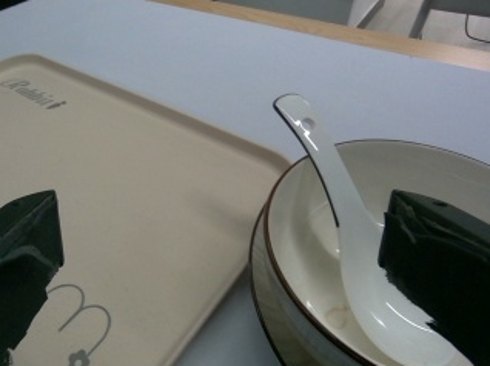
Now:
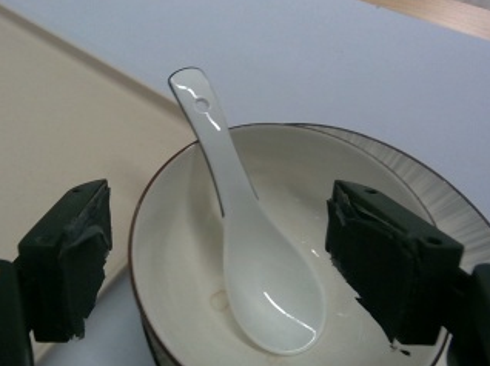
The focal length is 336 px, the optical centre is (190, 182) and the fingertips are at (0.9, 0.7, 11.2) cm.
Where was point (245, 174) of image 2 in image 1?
[353, 185]
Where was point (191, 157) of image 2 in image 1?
[300, 173]
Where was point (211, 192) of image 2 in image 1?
[314, 208]
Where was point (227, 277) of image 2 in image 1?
[347, 290]
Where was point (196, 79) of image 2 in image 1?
[298, 102]
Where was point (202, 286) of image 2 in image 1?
[314, 305]
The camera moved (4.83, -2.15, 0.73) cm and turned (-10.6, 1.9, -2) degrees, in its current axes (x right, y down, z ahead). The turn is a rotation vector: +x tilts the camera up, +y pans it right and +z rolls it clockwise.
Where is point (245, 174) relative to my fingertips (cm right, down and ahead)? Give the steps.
In image 1: (353, 185)
Lens distortion: small
Without the rotation = (353, 185) rotated by (10.6, -1.9, 2) degrees = (342, 128)
Disparity in x = 342 - 245 = 97 px
Pixels from centre = 342 - 190 = 152 px
Depth = (focal length · move right - pixels from centre · move ahead) / disparity = (336 · 4.83 - 152 · 0.73) / 97 = (1622.88 - 110.96) / 97 = 1511.92 / 97 = 15.6 cm
Right of the camera = (x - centre x) · depth / focal length = (245 - 190) · 15.6 / 336 = 2.6 cm
Down from the camera = (y - centre y) · depth / focal length = (174 - 182) · 15.6 / 336 = -0.4 cm
From the fingertips = (right, down, depth) - fingertips = (2.6, -0.4, 15.6) - (0.9, 0.7, 11.2) = (1.7, -1.1, 4.4) cm
Would closing now pinch that exact spot? no
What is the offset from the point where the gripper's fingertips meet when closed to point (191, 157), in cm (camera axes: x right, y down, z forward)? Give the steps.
In image 1: (300, 173)
Lens distortion: small
Without the rotation = (300, 173) rotated by (10.6, -1.9, 2) degrees = (291, 114)
Disparity in x = 291 - 191 = 100 px
Pixels from centre = 291 - 190 = 101 px
Depth = (focal length · move right - pixels from centre · move ahead) / disparity = (336 · 4.83 - 101 · 0.73) / 100 = (1622.88 - 73.73) / 100 = 1549.15 / 100 = 15.5 cm
Right of the camera = (x - centre x) · depth / focal length = (191 - 190) · 15.5 / 336 = 0.0 cm
Down from the camera = (y - centre y) · depth / focal length = (157 - 182) · 15.5 / 336 = -1.2 cm
From the fingertips = (right, down, depth) - fingertips = (0.0, -1.2, 15.5) - (0.9, 0.7, 11.2) = (-0.9, -1.9, 4.3) cm
Would closing now pinch that exact spot? no
